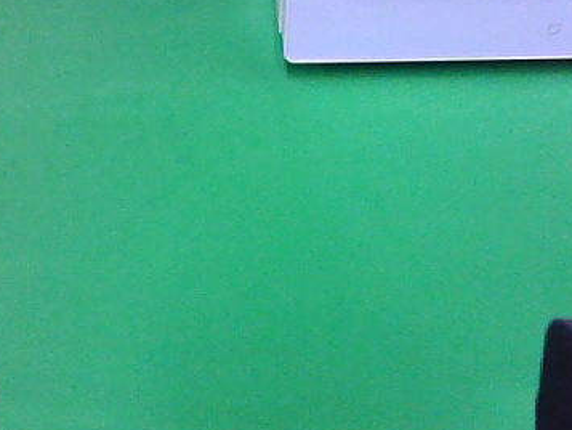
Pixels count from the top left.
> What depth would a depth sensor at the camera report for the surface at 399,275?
about 0.403 metres
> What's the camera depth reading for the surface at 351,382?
about 0.366 metres
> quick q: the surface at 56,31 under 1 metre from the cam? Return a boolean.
true
